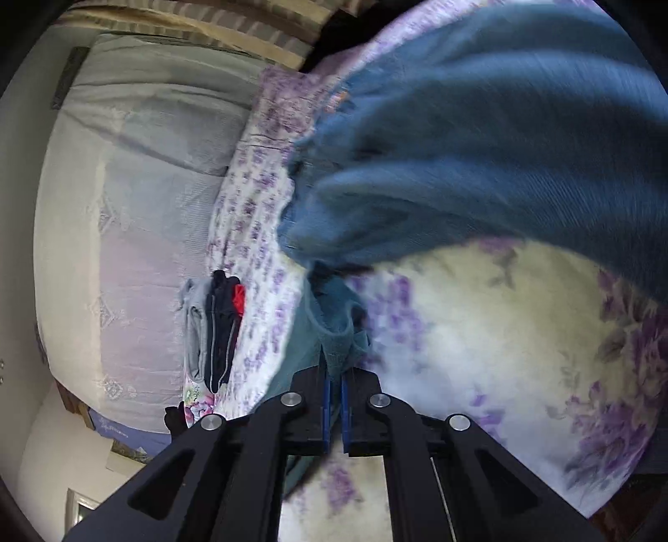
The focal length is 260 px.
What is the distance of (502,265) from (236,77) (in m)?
0.97

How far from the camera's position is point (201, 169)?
0.70 meters

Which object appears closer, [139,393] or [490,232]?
[490,232]

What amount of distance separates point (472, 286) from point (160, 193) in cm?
94.2

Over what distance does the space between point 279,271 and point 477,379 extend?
0.31 m

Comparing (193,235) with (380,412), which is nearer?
(380,412)

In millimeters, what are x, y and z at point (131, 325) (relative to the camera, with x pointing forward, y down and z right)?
(862, 183, -900)

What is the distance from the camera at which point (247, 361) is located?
0.39 metres

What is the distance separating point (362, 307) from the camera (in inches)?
4.86

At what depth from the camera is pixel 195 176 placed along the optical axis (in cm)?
70.4

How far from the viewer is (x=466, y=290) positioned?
0.08m

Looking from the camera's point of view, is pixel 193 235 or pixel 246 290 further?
pixel 193 235

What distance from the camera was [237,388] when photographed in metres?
0.42

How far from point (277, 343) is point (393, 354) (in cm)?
18.9

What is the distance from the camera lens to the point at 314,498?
124mm

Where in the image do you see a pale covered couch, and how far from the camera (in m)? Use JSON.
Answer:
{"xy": [138, 208], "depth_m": 0.691}

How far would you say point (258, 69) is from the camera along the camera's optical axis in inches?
23.61

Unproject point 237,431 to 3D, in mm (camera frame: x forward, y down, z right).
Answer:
(65, 45, -30)

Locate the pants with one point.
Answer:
(479, 146)
